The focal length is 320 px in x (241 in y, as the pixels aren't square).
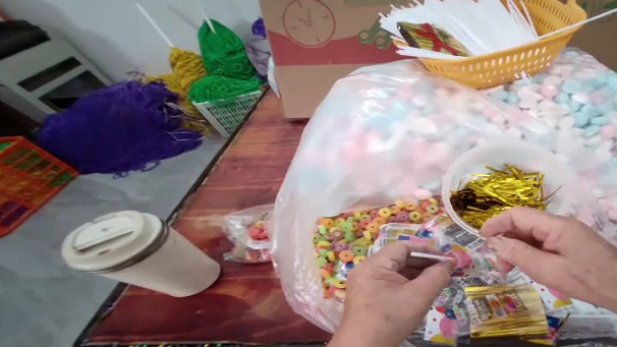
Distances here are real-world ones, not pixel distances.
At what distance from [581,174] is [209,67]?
193.6 cm

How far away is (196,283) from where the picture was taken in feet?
1.43

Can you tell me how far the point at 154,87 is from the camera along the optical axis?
87.36 inches

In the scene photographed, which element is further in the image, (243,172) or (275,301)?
(243,172)

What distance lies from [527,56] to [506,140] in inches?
5.58

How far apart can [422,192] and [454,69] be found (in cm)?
22.0

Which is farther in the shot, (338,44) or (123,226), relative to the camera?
(338,44)

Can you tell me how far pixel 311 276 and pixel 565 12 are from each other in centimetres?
55.3

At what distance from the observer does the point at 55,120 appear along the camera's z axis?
7.347 feet

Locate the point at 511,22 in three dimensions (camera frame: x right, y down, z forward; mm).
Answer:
(298, -301, 454)

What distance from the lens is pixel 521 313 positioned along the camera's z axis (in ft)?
0.87

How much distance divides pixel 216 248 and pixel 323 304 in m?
0.30

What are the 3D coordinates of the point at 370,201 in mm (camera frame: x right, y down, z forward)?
(85, 52, 442)

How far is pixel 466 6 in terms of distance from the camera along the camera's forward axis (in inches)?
18.99

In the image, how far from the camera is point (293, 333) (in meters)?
0.37

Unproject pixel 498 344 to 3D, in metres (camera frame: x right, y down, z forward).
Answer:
(0.187, 0.233, 0.259)

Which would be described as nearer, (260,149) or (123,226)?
(123,226)

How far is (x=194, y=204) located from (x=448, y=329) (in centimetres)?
49.9

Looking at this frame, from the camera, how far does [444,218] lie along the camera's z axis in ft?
1.28

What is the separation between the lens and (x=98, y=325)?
488 mm

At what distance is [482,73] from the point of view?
412 mm
